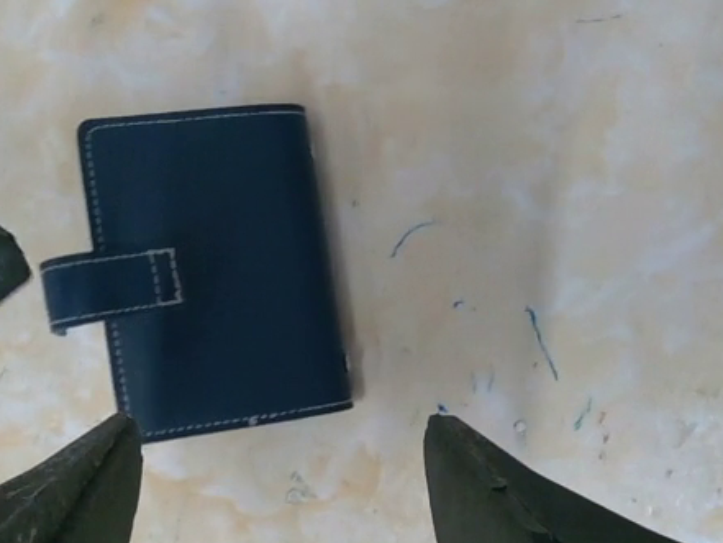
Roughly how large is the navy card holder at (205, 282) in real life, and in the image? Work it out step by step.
Physical size ≈ 10.6 cm
Edges: (160, 115), (212, 431)
Size in the image = √((212 − 160)² + (431 − 115)²) = 320 px
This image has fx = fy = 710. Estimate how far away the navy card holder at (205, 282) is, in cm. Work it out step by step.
Distance = focal length × physical size / size in the image = 710 × 10.6 / 320 = 23.5 cm
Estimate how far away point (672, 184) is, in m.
0.209
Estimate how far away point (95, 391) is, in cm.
29.1
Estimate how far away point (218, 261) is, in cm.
23.5
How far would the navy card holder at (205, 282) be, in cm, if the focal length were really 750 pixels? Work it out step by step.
Distance = focal length × physical size / size in the image = 750 × 10.6 / 320 = 24.8 cm
